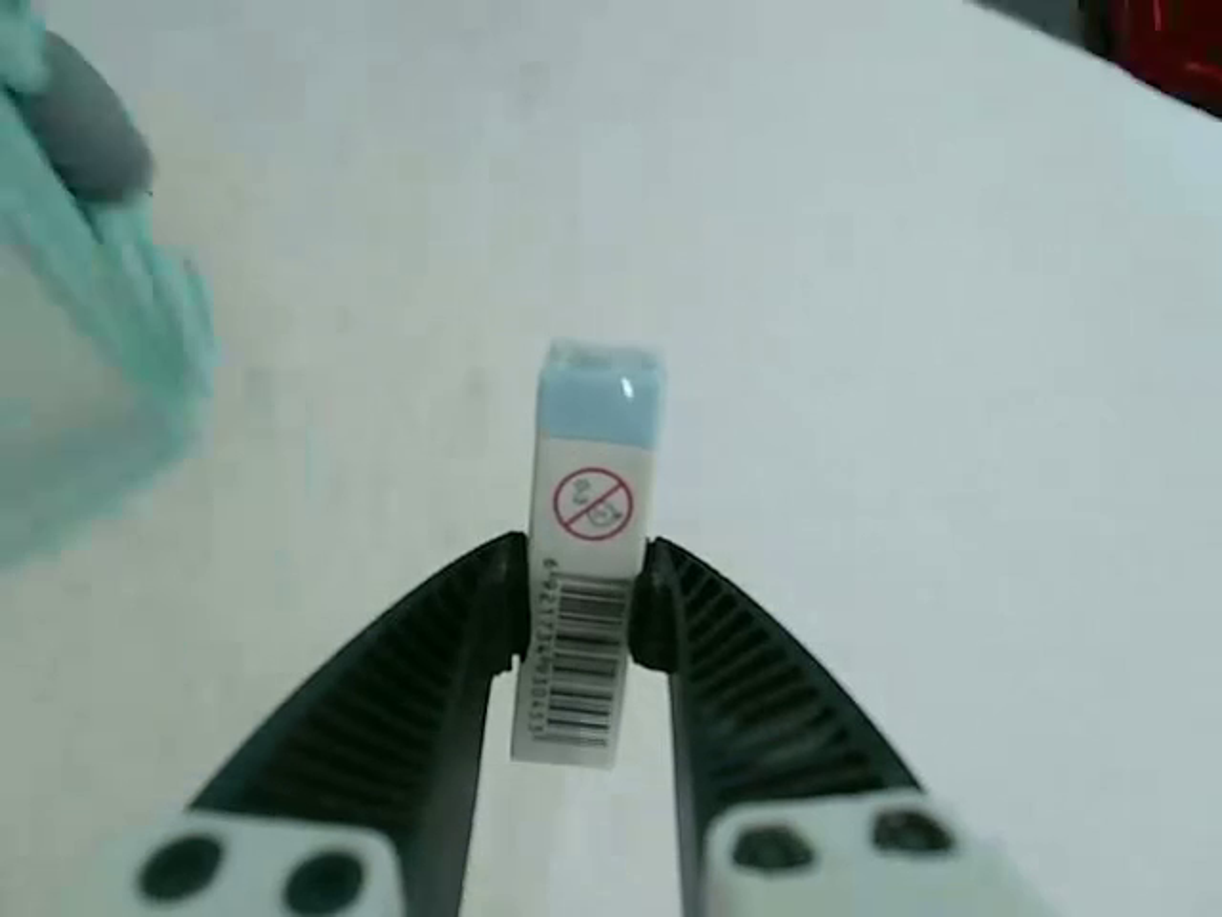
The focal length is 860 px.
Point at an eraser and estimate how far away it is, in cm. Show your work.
Pixel: (594, 470)
Edge pixels: (527, 550), (643, 559)
Apparent size = sqrt((643 - 527)**2 + (559 - 550)**2) = 116 px
Real size ~ 1.8 cm
Depth = focal length * real size / apparent size = 860 * 1.8 / 116 = 13.3 cm
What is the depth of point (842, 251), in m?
0.374
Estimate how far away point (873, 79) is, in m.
0.394
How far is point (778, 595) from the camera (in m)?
0.335
